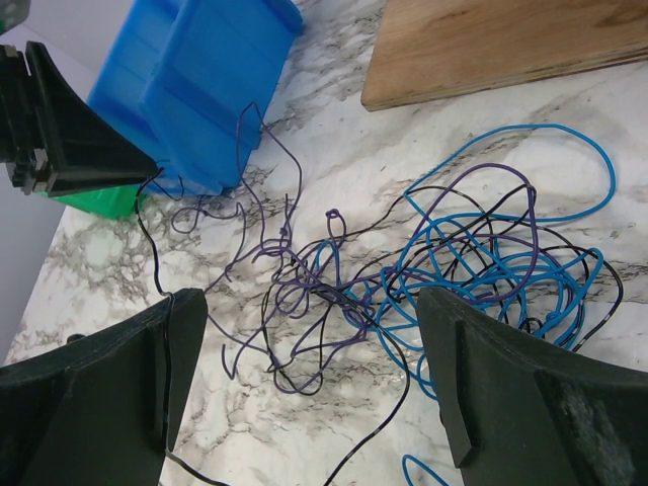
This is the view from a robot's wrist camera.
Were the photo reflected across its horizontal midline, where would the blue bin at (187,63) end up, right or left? left
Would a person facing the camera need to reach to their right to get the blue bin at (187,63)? yes
